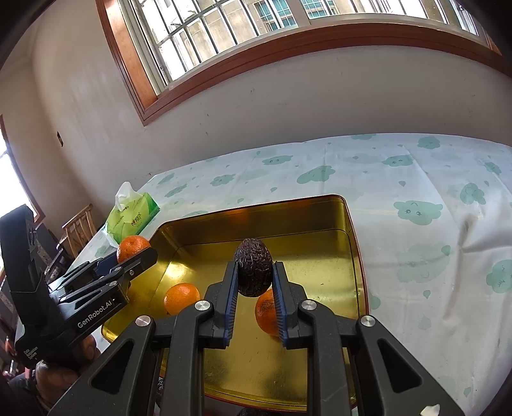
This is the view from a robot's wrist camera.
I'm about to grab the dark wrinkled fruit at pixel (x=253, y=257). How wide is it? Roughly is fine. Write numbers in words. two centimetres
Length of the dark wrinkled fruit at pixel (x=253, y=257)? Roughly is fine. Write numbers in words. four centimetres
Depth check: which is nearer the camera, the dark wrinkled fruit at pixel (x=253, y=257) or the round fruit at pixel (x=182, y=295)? the dark wrinkled fruit
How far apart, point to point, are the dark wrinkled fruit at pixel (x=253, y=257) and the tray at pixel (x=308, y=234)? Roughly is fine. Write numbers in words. twelve centimetres
